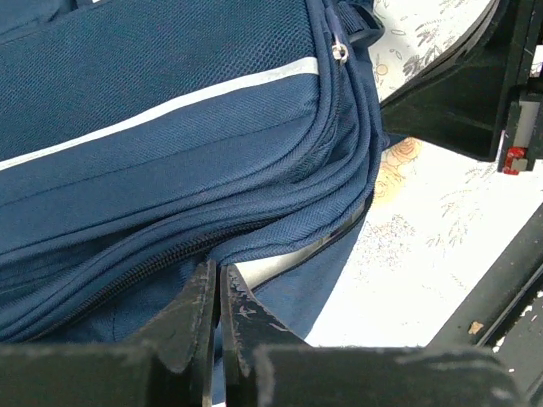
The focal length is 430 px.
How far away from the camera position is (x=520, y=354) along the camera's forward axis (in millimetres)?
355

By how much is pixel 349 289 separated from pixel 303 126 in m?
0.205

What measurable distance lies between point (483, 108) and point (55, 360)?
266mm

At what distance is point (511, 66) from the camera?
0.726ft

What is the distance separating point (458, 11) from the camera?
0.380 metres

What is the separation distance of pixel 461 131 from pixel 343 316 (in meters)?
0.164

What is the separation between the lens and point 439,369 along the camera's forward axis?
1.34 inches

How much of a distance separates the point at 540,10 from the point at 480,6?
8.18 inches

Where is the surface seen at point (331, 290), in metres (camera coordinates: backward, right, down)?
(-0.322, 0.043, 0.064)

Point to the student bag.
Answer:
(100,124)

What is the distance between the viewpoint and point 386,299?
35.1 cm

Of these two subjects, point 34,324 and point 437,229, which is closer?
point 34,324

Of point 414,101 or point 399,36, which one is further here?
point 399,36

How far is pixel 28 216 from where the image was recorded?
0.184 metres

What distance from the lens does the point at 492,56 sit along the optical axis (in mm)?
227

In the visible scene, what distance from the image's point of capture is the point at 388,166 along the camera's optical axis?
36.2 centimetres

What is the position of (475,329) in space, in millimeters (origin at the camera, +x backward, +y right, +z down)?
(-367, 166, 104)

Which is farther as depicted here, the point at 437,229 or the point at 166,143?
the point at 437,229
